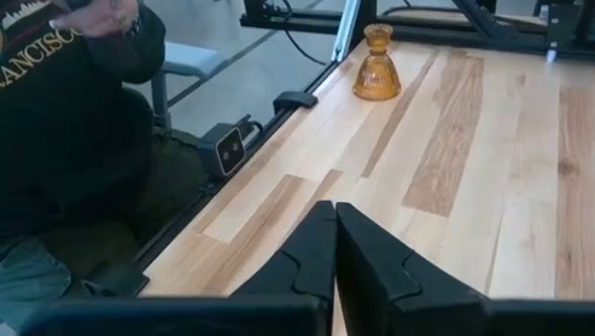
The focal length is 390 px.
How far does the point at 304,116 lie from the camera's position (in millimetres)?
535

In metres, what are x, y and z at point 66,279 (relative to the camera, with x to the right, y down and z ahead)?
(-0.315, 0.152, 0.540)

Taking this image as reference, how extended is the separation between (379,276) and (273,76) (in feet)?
8.401

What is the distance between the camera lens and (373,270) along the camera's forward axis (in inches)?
2.70

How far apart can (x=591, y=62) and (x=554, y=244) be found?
392 millimetres

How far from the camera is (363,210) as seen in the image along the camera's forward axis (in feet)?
1.269

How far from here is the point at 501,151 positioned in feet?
1.433

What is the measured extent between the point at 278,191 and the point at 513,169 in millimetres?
249

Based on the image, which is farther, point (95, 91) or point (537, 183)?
point (95, 91)

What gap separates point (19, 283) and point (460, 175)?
0.577 meters

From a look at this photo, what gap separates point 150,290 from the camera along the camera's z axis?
0.339m

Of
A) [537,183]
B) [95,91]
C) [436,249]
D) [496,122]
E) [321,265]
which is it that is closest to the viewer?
[321,265]

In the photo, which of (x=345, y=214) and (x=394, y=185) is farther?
(x=394, y=185)

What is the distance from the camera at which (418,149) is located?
0.453m

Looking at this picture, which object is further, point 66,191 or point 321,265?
point 66,191

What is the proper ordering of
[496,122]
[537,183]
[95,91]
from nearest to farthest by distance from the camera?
[537,183] < [496,122] < [95,91]

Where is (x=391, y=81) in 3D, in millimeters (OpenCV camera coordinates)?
(133, -122, 548)

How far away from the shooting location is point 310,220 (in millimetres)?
92

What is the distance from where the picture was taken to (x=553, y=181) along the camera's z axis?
0.392 m

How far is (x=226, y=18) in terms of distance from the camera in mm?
3546

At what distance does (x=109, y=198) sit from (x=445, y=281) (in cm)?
65.7

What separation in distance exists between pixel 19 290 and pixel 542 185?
64.9cm

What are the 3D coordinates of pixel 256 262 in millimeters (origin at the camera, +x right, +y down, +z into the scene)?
(-36, 83, 351)
